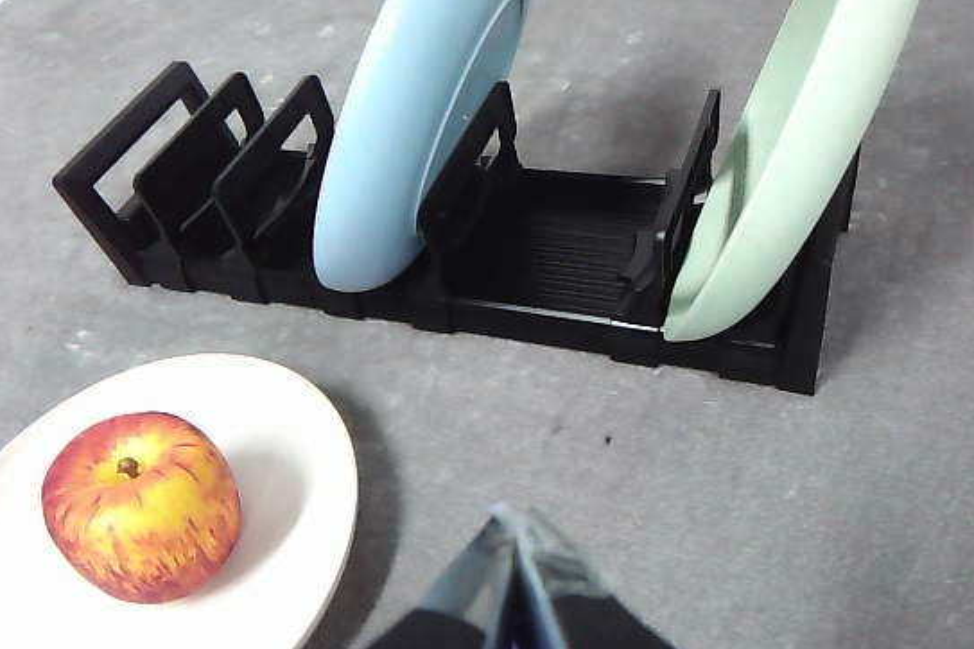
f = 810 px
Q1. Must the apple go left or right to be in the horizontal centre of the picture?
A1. Right.

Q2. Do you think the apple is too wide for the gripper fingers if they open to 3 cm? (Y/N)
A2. Y.

